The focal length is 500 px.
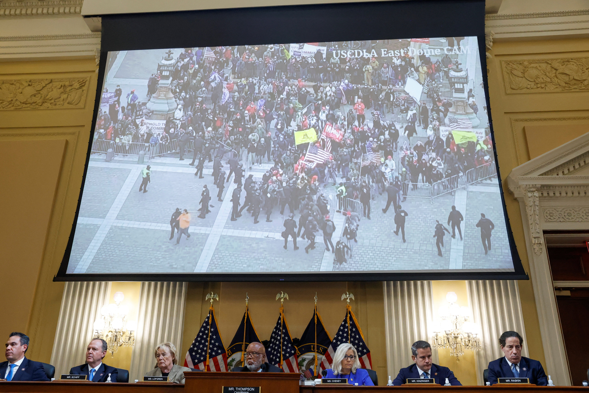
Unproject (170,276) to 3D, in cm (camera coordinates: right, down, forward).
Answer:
(-160, 103, 647)

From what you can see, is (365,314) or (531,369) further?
(365,314)

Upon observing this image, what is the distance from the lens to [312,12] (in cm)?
792

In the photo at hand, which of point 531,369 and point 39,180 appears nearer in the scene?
point 531,369

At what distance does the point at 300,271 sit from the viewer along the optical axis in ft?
21.0

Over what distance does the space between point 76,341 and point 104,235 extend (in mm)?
1416

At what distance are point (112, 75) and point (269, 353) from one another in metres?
4.91

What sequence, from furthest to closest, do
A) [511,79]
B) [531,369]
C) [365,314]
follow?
1. [511,79]
2. [365,314]
3. [531,369]

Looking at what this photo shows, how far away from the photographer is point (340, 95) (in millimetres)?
7406

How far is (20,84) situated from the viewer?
8625mm

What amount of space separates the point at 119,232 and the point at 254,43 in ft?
11.6

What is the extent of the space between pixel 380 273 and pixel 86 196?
4.22 metres

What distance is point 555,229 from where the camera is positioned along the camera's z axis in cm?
673

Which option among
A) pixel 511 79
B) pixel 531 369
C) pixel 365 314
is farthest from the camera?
pixel 511 79

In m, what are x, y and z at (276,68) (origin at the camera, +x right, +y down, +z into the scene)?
(-0.27, -1.96, 7.70)

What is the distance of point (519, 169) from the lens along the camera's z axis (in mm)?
6844

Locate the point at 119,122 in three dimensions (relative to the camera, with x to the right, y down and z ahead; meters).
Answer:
(-2.64, -1.11, 7.54)

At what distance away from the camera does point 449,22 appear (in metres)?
7.66

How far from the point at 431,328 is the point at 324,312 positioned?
137cm

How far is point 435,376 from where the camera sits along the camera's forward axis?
194 inches

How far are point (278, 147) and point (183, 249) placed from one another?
195cm

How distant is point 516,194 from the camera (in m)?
6.93

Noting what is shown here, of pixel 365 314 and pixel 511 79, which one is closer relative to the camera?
pixel 365 314
